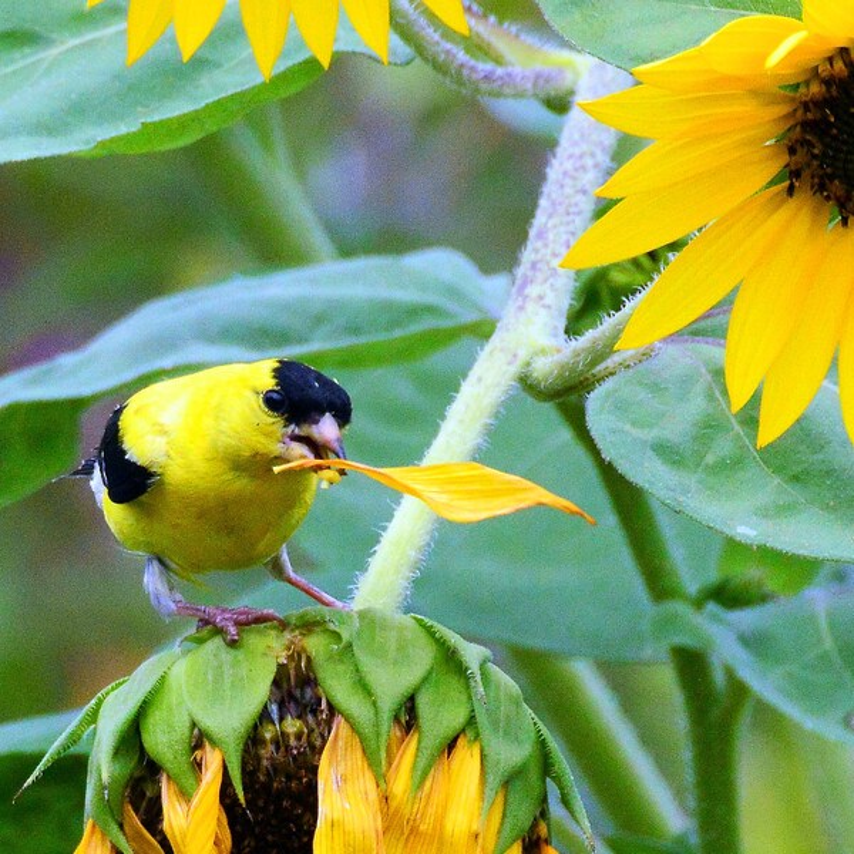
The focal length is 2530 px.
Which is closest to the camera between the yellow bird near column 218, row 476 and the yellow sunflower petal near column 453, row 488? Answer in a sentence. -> The yellow bird near column 218, row 476 and the yellow sunflower petal near column 453, row 488 differ in depth, and the closer of them is the yellow sunflower petal.
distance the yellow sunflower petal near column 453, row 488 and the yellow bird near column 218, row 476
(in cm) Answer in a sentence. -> The yellow sunflower petal near column 453, row 488 and the yellow bird near column 218, row 476 are 19.3 cm apart.
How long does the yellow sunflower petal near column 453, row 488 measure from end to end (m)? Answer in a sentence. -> At full length, the yellow sunflower petal near column 453, row 488 measures close to 0.057 m.
